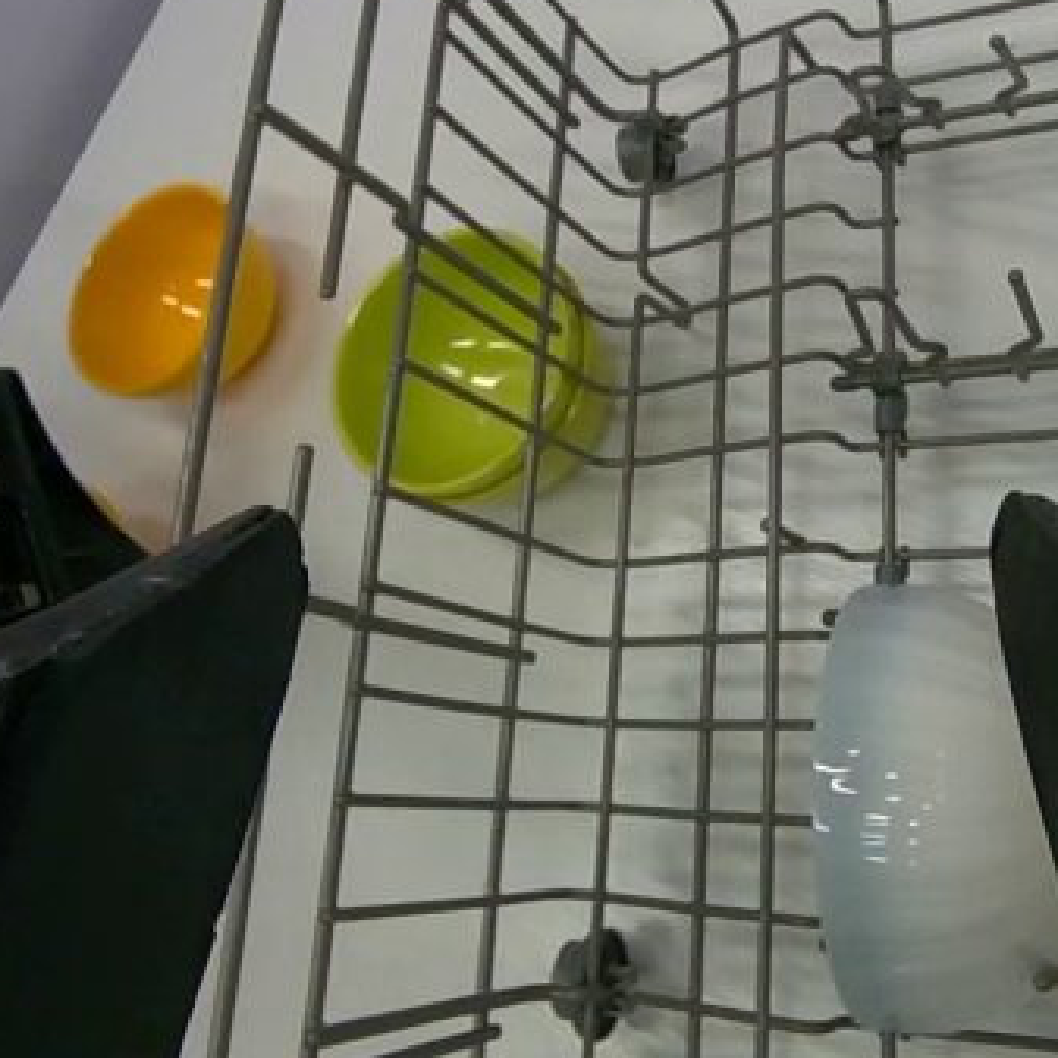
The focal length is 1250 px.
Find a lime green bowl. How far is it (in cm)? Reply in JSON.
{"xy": [456, 450], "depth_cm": 51.1}
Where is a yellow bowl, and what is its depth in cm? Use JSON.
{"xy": [152, 274], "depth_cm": 63.3}
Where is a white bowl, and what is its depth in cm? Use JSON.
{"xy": [940, 896], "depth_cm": 28.7}
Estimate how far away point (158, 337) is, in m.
0.628
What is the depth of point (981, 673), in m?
0.307
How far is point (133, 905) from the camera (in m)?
0.102
